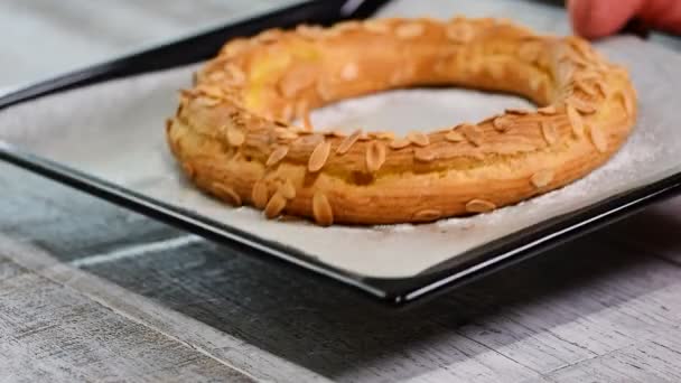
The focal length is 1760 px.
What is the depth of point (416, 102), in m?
0.991
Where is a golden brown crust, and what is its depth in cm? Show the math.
Location: (385, 162)
Endpoints: (167, 132), (634, 109)
Size in pixels = √((634 - 167)² + (132 - 109)²) = 468 px
Actual size ≈ 23.0 cm
Depth = focal length × actual size / size in pixels = 1760 × 23.0 / 468 = 86.5 cm
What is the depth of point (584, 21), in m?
1.000
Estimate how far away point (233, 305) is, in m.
0.832
